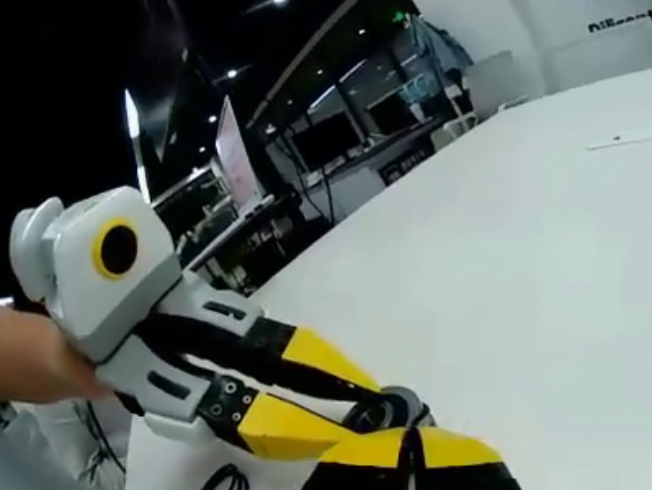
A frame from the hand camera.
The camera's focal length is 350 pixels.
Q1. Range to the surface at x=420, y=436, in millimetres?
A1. 93 millimetres.

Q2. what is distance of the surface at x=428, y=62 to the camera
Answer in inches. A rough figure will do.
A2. 84 inches.

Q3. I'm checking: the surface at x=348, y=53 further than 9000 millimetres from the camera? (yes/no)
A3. No.

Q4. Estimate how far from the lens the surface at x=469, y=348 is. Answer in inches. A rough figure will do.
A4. 6 inches.

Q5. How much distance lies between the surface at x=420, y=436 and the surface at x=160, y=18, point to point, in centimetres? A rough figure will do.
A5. 73 centimetres.

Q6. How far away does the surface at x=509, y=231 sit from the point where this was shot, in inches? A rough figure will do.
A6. 10 inches.

